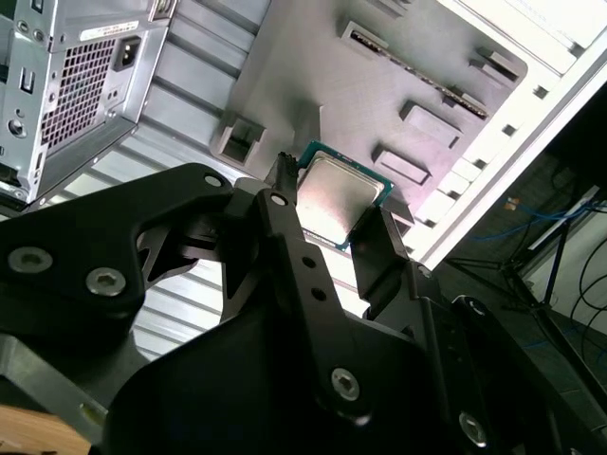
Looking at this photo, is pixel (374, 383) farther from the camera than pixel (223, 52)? No.
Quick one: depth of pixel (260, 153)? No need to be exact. Roughly 0.36 m.
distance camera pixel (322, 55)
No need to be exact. Roughly 0.32 m.
